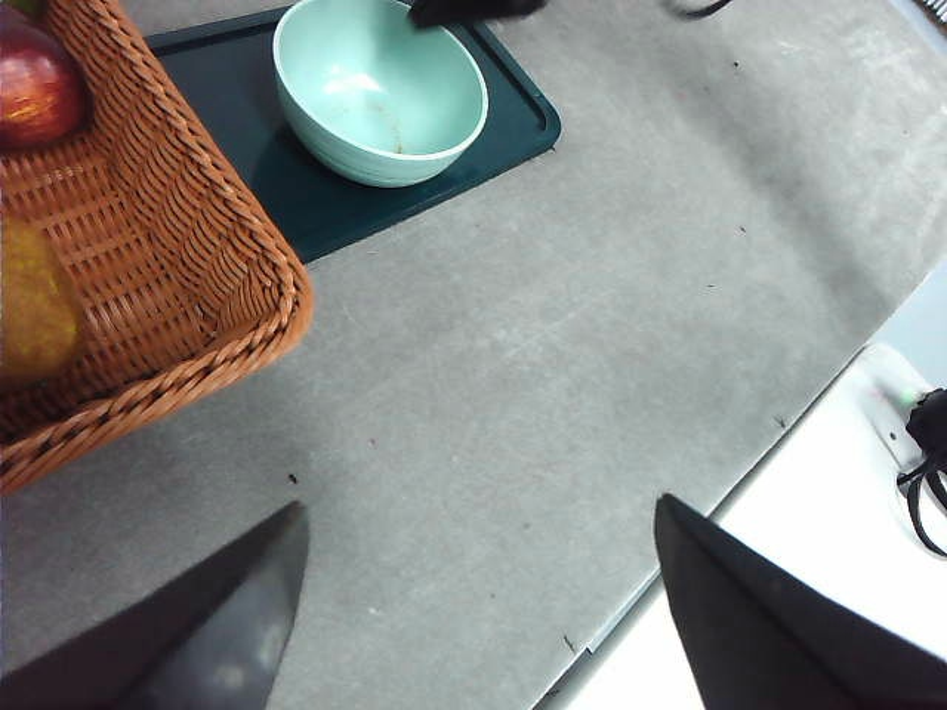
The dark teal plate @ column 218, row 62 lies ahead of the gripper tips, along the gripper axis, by 0.34 meters.
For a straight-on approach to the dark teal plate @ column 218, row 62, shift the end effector 0.16 meters left and 0.09 meters up.
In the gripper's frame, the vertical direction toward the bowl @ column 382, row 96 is up.
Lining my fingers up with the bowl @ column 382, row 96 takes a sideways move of 0.07 meters left.
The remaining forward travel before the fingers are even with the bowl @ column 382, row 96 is 0.36 meters.
